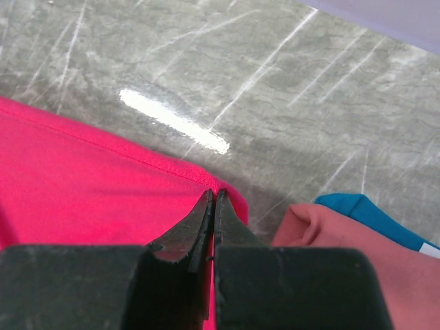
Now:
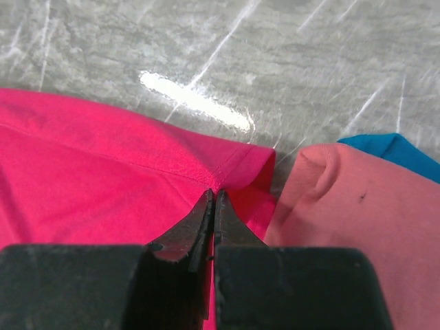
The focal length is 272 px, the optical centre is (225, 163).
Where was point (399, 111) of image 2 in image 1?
[363, 176]
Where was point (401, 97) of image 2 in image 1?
[365, 166]
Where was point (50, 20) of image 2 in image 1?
[69, 69]
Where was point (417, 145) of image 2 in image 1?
[376, 203]
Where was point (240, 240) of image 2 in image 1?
on the gripper
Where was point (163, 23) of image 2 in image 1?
[176, 85]
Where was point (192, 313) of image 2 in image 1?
on the gripper
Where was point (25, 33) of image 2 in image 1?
[43, 77]
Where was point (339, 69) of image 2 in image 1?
[319, 139]
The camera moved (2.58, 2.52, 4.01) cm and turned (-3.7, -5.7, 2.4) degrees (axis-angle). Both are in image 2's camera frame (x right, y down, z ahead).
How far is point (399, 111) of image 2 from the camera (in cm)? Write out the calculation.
Match in image 1: (363, 176)
Lens distortion: small
Corrected for the turn = (363, 176) rotated by (3.7, 5.7, -2.4) degrees = (399, 152)
Disparity in y = 152 - 111 = 41 px
Pixels from centre = 152 - 163 = -11 px
Depth = (focal length * move down - pixels from centre * move ahead) / disparity = (272 * 2.52 - (-11) * 4.01) / 41 = (685.44 - (-44.11)) / 41 = 729.55 / 41 = 17.8 cm
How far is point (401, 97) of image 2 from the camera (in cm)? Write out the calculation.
Match in image 1: (365, 166)
Lens distortion: small
Corrected for the turn = (365, 166) rotated by (3.7, 5.7, -2.4) degrees = (401, 141)
Disparity in y = 141 - 97 = 44 px
Pixels from centre = 141 - 163 = -22 px
Depth = (focal length * move down - pixels from centre * move ahead) / disparity = (272 * 2.52 - (-22) * 4.01) / 44 = (685.44 - (-88.22)) / 44 = 773.66 / 44 = 17.6 cm
